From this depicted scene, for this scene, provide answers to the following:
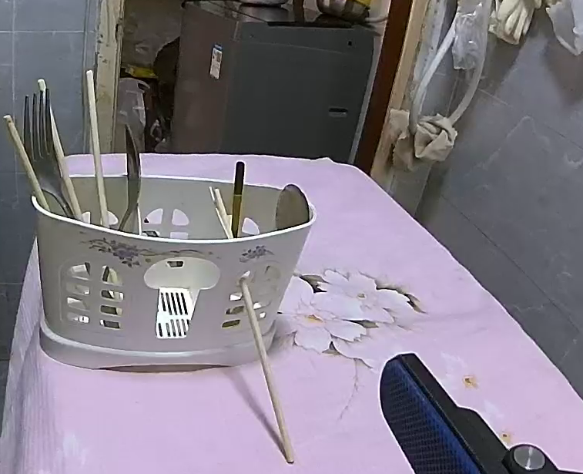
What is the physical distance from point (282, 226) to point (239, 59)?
1.04m

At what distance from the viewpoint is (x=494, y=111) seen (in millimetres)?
1007

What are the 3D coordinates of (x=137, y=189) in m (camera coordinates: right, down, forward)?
(-0.101, -0.031, 0.299)

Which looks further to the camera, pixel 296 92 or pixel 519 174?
pixel 296 92

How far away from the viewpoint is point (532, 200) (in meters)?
0.93

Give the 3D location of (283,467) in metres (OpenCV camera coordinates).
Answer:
(0.001, 0.152, 0.289)

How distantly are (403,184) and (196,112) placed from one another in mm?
736

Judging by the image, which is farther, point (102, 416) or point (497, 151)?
point (497, 151)

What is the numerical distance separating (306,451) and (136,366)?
14.0cm

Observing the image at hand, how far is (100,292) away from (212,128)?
1.21 metres

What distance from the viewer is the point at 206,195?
0.34 m

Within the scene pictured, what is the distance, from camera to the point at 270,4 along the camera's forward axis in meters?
1.51

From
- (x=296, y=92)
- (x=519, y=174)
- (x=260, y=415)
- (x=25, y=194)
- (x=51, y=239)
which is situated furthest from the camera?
(x=296, y=92)

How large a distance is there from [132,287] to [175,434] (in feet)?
0.34

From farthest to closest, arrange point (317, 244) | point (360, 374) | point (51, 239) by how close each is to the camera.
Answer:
point (317, 244)
point (360, 374)
point (51, 239)

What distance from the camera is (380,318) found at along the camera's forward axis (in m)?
0.45

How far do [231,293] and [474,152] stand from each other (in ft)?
3.09

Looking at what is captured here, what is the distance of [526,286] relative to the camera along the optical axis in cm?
94.8

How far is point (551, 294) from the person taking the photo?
34.75 inches

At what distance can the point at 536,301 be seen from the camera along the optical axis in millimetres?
918

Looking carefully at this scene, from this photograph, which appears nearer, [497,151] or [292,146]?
[497,151]

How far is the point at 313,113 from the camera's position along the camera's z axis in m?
1.47

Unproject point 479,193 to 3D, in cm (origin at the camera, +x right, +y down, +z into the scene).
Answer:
(45.6, -9.9, 107.4)
